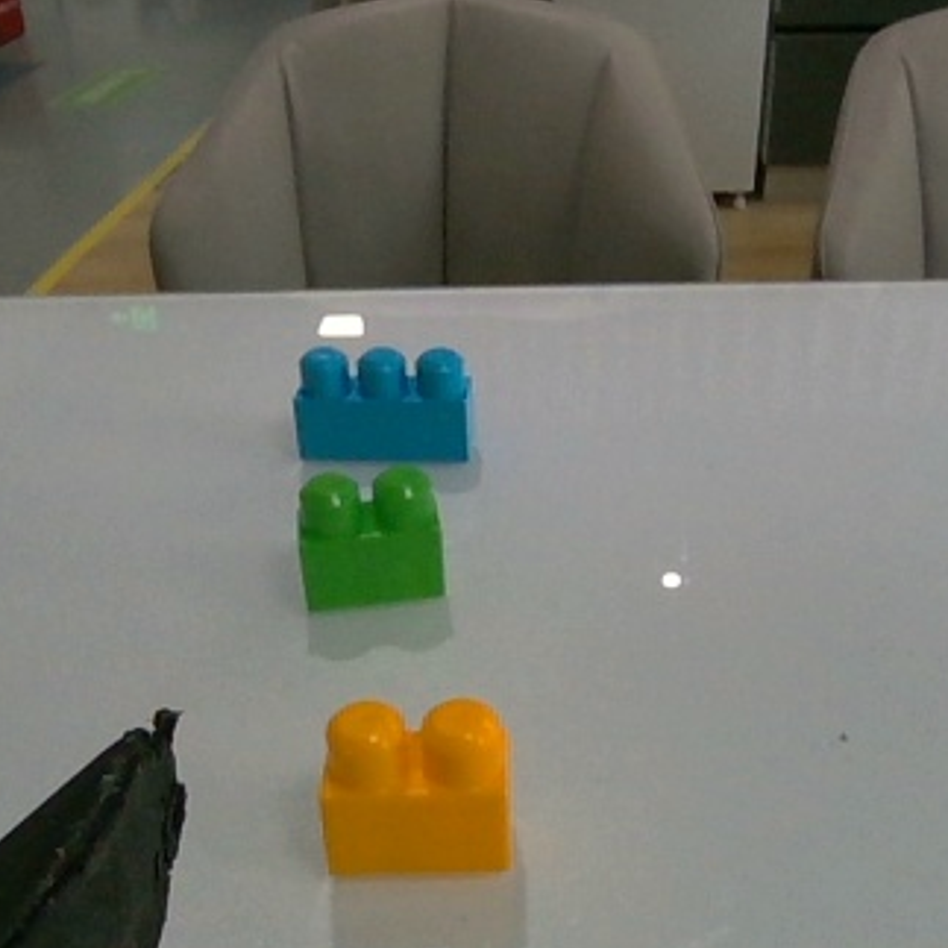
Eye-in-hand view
Prompt: alignment move for the block located at (415, 799)? (in inches) Answer in a sentence.
Response: 1.7 inches to the left and 8.5 inches down should do it.

